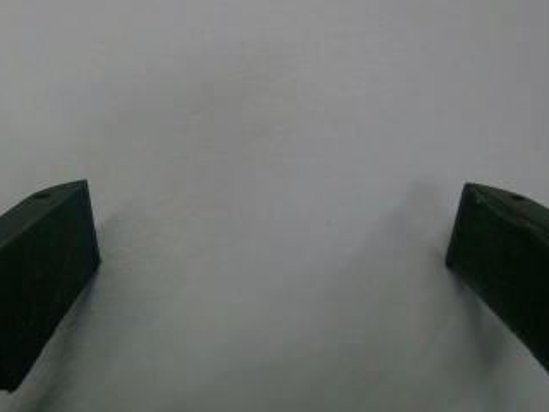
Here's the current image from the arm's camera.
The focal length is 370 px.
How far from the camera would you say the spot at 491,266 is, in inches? About 3.0 inches
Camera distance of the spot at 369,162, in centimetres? About 11.5 centimetres
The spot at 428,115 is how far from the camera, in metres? About 0.124 metres
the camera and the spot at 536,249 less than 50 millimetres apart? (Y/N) N
